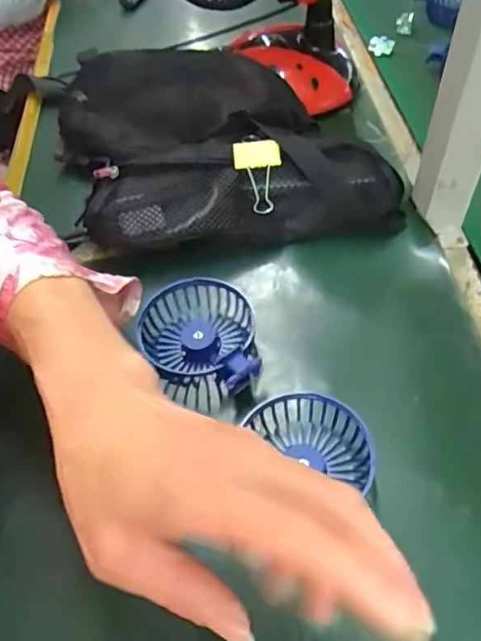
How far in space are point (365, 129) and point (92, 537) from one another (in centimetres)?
52.0

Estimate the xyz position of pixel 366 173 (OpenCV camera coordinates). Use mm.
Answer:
(111, -130, 485)

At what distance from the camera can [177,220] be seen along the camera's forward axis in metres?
0.479

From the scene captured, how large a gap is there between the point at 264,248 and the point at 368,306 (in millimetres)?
104

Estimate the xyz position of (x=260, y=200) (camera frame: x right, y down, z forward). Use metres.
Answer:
(0.017, -0.106, 0.485)

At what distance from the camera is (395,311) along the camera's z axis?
1.459ft

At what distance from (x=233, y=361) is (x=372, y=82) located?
0.433m

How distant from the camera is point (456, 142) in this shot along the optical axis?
43.3 centimetres

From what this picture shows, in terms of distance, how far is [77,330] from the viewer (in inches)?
11.55

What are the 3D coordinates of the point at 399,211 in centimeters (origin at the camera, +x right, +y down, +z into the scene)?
(14.4, -9.9, 49.6)

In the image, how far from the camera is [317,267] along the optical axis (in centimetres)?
48.4

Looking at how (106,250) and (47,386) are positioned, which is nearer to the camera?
(47,386)

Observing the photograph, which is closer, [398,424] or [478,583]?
[478,583]

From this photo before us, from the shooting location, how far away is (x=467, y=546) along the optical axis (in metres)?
0.347

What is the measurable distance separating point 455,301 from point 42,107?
20.96 inches

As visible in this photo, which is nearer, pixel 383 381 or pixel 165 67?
pixel 383 381

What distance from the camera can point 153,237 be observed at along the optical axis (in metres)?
0.479

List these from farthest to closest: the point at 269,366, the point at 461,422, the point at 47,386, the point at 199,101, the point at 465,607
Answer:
the point at 199,101, the point at 269,366, the point at 461,422, the point at 465,607, the point at 47,386

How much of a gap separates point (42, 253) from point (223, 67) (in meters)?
0.312

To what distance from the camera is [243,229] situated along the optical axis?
1.601ft

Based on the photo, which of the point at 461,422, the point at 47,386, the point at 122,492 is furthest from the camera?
the point at 461,422

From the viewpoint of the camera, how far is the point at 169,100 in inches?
21.91

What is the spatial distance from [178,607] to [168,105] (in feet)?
1.538
